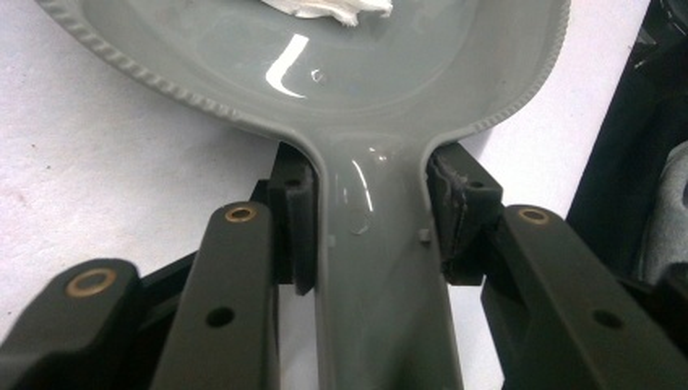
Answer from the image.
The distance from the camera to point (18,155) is 9.1 cm.
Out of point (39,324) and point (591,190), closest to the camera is point (39,324).
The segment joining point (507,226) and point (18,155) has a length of 12.1 cm.
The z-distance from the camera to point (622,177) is 28.0 cm.
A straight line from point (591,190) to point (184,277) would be 30.5 cm long.
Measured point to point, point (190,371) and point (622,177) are 34.0 cm apart.
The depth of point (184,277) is 7.2 cm.
